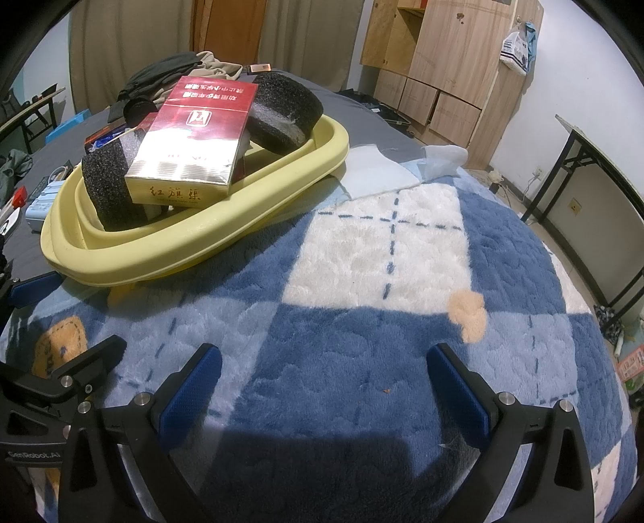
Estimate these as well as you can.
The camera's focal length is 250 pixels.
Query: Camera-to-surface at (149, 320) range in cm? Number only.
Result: 13.1
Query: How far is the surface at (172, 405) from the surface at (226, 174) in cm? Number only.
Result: 11.9
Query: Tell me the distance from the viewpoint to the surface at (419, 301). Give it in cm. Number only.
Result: 14.9
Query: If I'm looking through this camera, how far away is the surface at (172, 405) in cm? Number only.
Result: 6.4
